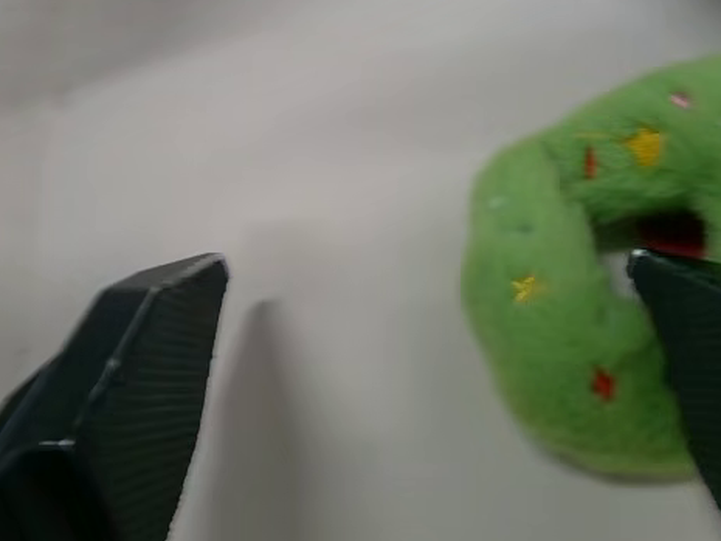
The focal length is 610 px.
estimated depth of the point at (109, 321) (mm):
71
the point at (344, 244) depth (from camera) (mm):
114
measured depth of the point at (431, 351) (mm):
103
